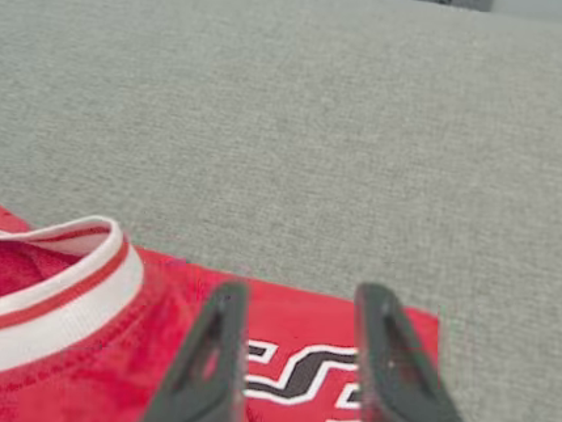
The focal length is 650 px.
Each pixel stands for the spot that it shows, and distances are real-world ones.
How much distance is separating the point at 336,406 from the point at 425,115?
160 millimetres

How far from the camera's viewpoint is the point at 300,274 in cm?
23.4

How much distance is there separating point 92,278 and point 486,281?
138 mm

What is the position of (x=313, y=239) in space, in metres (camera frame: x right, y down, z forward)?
(0.013, 0.011, 0.245)

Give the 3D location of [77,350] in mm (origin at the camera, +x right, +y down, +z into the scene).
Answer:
(-51, 35, 161)

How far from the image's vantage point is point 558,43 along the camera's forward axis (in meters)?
0.350

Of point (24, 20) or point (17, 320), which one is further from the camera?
point (24, 20)

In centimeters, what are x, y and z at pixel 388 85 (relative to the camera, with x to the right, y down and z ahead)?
(5.2, -6.0, 31.2)

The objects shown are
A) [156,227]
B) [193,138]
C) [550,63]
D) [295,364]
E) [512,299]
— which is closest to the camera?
[295,364]

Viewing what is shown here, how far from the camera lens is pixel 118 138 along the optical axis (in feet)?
0.948

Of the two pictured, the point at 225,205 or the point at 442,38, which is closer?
the point at 225,205

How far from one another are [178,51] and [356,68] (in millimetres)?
91

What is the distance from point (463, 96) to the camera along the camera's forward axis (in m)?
0.305

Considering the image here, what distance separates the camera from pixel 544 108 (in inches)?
11.80

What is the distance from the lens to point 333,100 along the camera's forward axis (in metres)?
0.304

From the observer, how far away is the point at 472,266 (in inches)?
9.20

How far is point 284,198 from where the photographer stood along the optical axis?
0.853 feet

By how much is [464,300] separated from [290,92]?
0.137 meters

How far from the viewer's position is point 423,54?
335 mm

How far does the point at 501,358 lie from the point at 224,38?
0.723ft

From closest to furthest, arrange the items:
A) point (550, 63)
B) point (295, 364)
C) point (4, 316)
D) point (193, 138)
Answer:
point (4, 316) < point (295, 364) < point (193, 138) < point (550, 63)

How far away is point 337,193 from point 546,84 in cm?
13.3

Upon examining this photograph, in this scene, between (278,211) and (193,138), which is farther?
(193,138)
